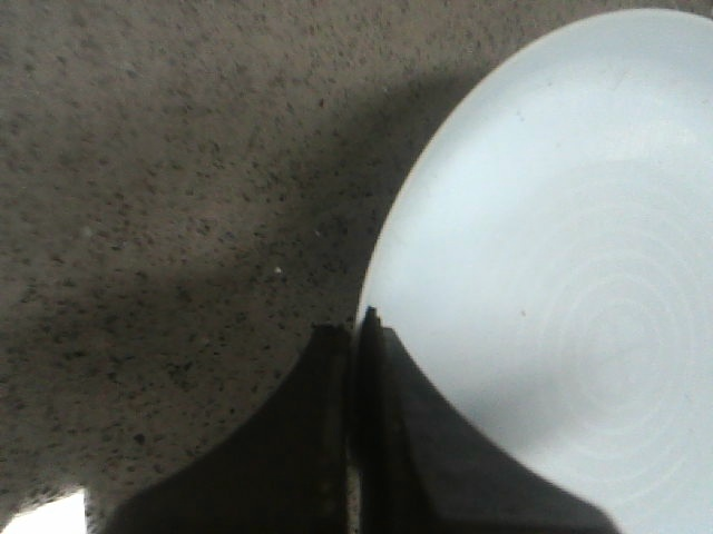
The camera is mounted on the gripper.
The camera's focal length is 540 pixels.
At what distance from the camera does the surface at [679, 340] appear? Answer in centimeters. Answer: Its depth is about 18.6 cm.
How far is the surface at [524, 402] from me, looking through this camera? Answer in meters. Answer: Maybe 0.170 m.
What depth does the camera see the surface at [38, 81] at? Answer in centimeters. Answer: 18.2 cm, roughly.
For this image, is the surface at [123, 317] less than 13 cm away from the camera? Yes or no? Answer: no
